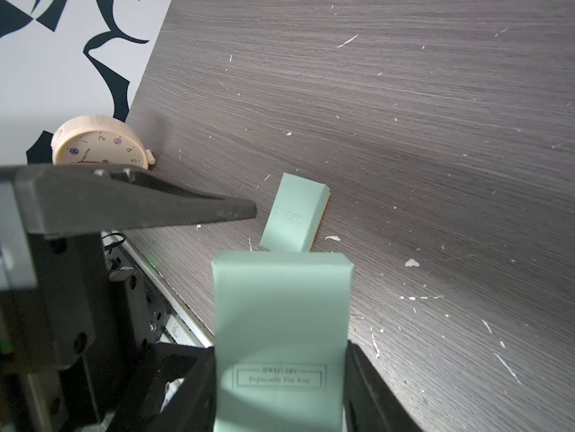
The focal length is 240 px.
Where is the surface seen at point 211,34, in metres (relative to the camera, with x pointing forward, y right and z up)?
(0.429, -0.134, 0.300)

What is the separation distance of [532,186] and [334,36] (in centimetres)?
25.2

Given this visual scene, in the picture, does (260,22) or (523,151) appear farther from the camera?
(260,22)

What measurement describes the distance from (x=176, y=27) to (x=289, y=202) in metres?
0.479

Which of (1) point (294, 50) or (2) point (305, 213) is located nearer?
(2) point (305, 213)

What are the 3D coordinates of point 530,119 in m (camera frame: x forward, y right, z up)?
(0.192, 0.192, 0.071)

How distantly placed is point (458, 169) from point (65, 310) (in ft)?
0.887

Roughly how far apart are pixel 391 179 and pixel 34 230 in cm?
24.7

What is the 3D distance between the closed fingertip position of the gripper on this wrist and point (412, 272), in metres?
0.165

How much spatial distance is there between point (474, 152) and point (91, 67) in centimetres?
66.3

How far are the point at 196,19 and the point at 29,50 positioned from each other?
292 mm

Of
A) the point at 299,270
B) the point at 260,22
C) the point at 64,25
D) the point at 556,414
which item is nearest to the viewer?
the point at 299,270

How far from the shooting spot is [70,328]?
3.53 inches

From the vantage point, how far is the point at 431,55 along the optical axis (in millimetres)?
237

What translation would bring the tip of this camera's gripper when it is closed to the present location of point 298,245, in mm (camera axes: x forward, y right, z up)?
(151, 11, 23)

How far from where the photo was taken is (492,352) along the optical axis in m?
0.182

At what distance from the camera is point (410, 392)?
20.2 centimetres

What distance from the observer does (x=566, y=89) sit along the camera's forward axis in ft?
0.604

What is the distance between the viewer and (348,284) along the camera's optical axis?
0.265 feet

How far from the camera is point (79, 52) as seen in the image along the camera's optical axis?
0.465 metres

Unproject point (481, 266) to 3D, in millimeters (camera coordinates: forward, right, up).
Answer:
(192, 154, -38)

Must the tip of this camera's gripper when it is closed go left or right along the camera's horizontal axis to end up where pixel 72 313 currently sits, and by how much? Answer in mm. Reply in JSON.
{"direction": "left", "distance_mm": 82}

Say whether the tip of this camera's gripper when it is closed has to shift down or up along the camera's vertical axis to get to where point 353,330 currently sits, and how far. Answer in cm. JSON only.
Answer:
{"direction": "down", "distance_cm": 5.2}

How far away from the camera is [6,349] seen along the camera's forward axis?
0.272ft

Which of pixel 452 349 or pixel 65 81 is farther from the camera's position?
pixel 65 81

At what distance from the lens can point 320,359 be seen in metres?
0.082

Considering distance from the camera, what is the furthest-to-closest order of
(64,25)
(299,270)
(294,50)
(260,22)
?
(64,25)
(260,22)
(294,50)
(299,270)
